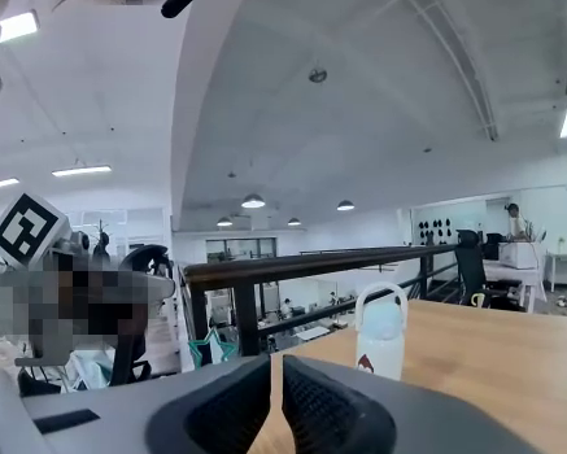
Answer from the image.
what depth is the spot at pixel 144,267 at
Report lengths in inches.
20 in or so.
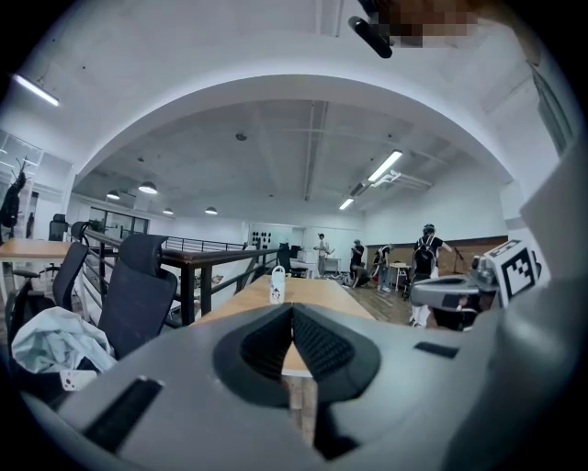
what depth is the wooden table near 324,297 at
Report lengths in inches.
36 in or so.
